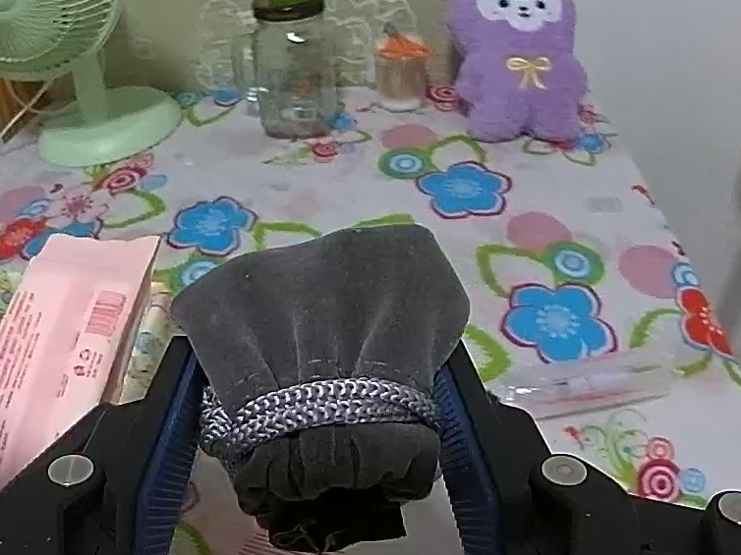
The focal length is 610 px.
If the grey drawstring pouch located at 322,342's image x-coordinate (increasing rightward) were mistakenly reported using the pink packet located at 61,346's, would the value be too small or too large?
too small
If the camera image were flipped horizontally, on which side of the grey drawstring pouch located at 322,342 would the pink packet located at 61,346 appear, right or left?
right
